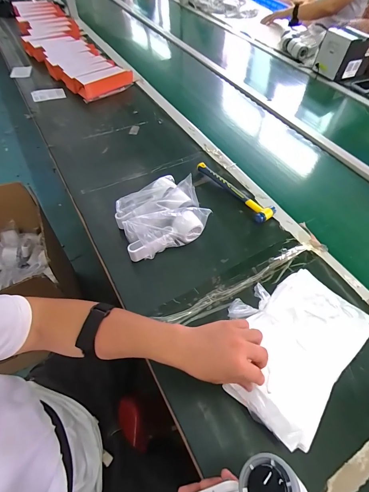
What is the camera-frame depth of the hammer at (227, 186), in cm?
69.2
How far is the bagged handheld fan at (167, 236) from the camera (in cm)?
57.5
